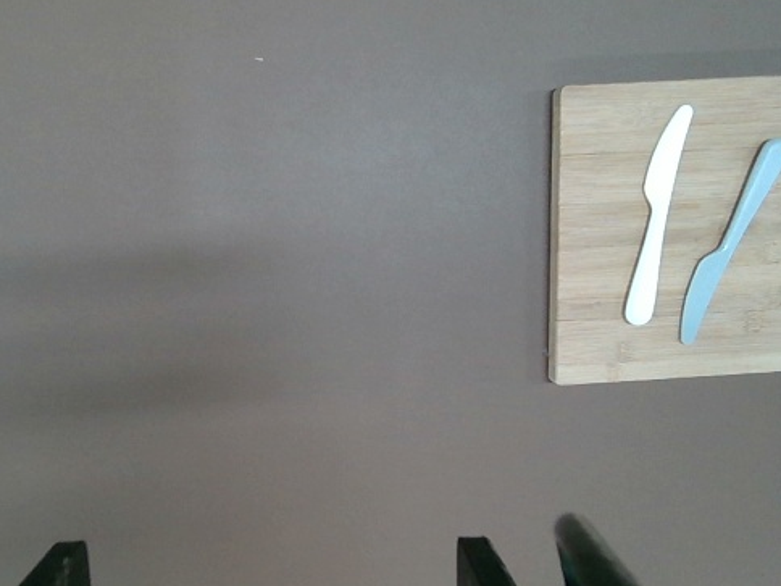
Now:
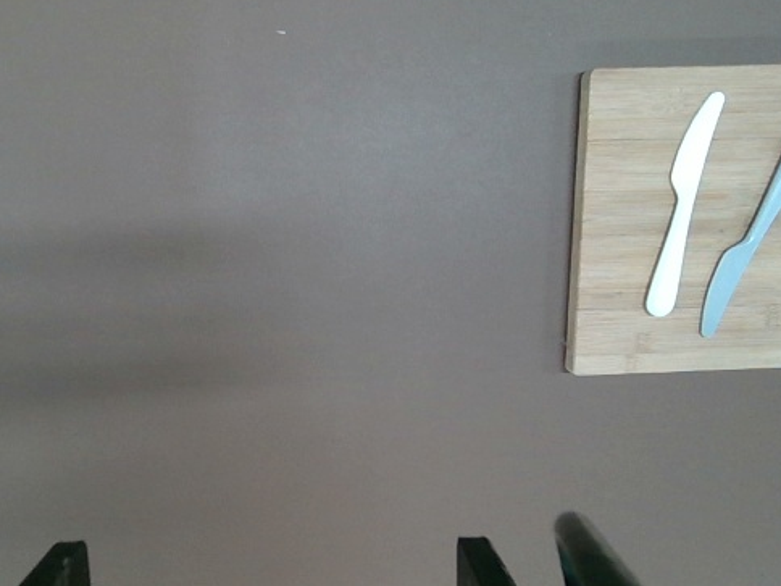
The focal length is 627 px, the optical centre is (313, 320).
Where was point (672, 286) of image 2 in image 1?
[649, 295]
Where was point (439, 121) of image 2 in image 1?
[415, 140]
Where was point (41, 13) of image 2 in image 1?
[27, 47]
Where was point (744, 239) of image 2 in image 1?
[719, 247]
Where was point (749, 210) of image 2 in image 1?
[722, 219]
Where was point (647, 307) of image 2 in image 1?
[626, 316]
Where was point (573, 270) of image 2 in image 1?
[552, 281]
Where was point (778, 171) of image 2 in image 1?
[749, 180]
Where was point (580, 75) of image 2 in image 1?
[551, 92]
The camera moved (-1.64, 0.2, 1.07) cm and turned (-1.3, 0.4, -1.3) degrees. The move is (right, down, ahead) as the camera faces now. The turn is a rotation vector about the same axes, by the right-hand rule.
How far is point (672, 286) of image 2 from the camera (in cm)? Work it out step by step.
Same point in image 1: (649, 295)
Lens distortion: small
With the camera's turn undone = (649, 295) rotated by (1.3, -0.4, 1.3) degrees = (644, 288)
Parallax in x = 644 − 672 = -28 px
Pixels from centre = 644 − 313 = 331 px
Depth = (focal length × move right − pixels from centre × move ahead) / parallax = (627 × (-1.64) − 331 × 1.07) / (-28) = (-1028.28 − 354.17) / (-28) = -1382.45 / (-28) = 49.4 cm
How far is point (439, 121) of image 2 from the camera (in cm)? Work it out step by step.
Same point in image 1: (415, 140)
Lens distortion: small
With the camera's turn undone = (415, 140) rotated by (1.3, -0.4, 1.3) degrees = (415, 127)
Parallax in x = 415 − 439 = -24 px
Pixels from centre = 415 − 313 = 102 px
Depth = (focal length × move right − pixels from centre × move ahead) / parallax = (627 × (-1.64) − 102 × 1.07) / (-24) = (-1028.28 − 109.14) / (-24) = -1137.42 / (-24) = 47.4 cm
